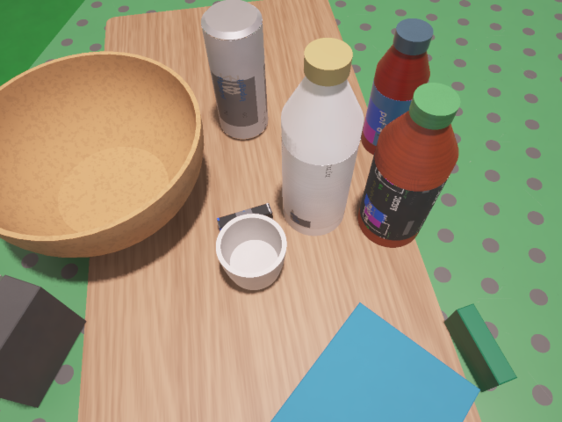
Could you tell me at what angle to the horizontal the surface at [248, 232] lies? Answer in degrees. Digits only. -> 82
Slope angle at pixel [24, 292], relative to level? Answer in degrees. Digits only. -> 0
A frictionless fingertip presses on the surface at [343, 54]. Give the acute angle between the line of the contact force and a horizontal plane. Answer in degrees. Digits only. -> 90
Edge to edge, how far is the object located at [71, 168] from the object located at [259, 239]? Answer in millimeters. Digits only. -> 40
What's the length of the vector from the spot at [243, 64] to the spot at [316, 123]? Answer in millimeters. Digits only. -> 131
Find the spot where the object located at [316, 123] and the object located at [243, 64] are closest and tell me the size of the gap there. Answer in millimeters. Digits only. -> 77
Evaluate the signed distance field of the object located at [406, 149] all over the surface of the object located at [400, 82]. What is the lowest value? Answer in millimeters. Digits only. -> 46
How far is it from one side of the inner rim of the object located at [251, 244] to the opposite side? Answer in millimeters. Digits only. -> 51
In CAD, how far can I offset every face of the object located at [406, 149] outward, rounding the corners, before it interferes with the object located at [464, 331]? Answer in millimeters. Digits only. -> 76
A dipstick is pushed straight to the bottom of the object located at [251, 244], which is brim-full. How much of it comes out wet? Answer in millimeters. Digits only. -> 34
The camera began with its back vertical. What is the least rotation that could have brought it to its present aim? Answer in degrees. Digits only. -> 59
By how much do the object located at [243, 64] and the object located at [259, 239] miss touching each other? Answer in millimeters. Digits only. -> 117
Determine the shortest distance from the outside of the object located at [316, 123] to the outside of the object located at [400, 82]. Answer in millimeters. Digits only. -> 63
